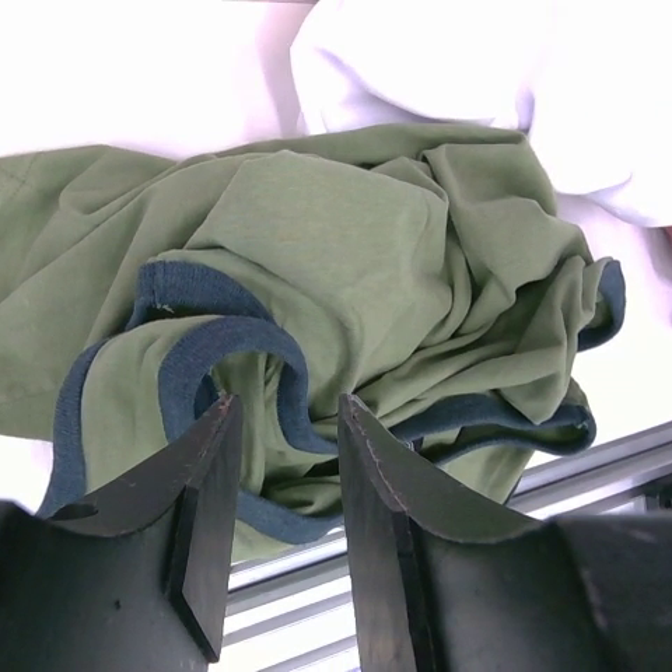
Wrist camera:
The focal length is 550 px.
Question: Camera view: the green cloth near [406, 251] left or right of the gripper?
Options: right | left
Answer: right

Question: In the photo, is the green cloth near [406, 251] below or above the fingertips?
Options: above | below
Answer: above

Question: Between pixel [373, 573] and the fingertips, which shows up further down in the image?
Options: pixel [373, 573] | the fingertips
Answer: pixel [373, 573]

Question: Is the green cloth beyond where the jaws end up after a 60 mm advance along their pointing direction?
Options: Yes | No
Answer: Yes

